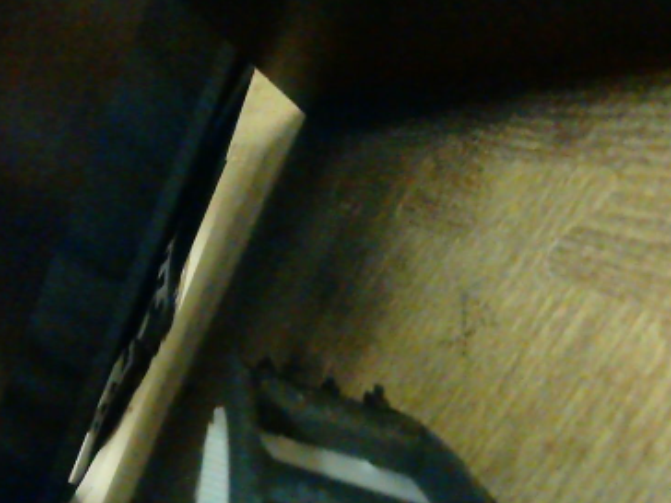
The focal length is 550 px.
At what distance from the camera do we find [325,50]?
19.6 cm

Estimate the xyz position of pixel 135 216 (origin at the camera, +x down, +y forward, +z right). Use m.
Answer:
(-0.033, 0.453, -0.178)

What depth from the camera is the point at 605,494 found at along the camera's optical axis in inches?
3.02

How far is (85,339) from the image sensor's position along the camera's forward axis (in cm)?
45.9

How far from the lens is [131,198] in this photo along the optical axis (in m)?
0.451

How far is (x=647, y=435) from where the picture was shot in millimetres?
76

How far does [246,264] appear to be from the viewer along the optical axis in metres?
0.273

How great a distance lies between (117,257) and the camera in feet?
1.492

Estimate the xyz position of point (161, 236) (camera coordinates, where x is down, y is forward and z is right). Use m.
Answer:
(-0.014, 0.454, -0.154)

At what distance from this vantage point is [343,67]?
20.1cm

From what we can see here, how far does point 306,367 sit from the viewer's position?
163 millimetres

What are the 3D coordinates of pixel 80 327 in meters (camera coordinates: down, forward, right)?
(0.070, 0.458, -0.237)
